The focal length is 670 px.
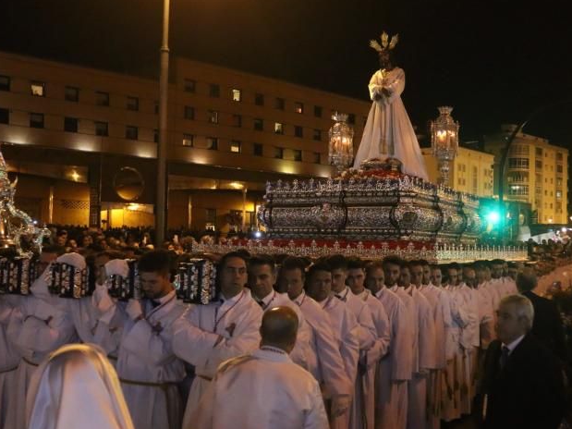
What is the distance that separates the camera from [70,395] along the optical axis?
241 centimetres

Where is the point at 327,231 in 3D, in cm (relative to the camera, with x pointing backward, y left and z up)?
(-1468, -92, -38)

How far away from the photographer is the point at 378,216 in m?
13.8

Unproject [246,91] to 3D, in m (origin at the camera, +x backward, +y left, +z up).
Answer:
(-52.16, 3.05, 9.55)

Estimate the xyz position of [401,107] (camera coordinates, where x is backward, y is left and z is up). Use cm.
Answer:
(-1707, -297, 274)

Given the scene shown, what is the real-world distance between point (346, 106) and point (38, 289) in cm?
5329

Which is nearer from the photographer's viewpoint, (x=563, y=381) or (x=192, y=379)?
(x=563, y=381)

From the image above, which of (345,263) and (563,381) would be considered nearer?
(563,381)

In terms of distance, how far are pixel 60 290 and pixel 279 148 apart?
4841cm

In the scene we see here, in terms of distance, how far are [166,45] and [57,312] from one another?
6.41m

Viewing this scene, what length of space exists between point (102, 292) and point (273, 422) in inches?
105

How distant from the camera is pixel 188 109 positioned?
160 ft

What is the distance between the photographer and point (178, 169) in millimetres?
36431

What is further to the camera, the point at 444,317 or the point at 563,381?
the point at 444,317

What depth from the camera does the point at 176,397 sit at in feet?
18.7

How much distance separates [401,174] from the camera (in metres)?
14.8

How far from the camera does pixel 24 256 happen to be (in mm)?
7272

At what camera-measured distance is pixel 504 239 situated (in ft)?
72.6

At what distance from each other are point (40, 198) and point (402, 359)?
3354 centimetres

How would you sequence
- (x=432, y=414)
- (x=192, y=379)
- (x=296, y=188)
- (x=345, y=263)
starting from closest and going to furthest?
(x=192, y=379) → (x=345, y=263) → (x=432, y=414) → (x=296, y=188)

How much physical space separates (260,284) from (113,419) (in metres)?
3.57

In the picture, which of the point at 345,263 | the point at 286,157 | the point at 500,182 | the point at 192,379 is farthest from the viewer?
the point at 286,157

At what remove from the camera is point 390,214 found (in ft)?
44.3
